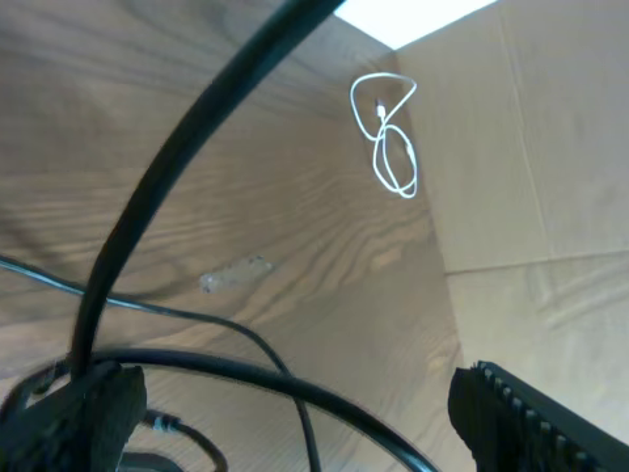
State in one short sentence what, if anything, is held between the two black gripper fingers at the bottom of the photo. Nothing is visibly held between the gripper fingers.
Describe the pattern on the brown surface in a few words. Wavy wood grain
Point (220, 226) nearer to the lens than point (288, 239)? yes
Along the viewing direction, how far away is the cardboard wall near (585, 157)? 630mm
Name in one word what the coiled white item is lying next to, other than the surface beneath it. Cardboard
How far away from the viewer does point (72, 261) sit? 239mm
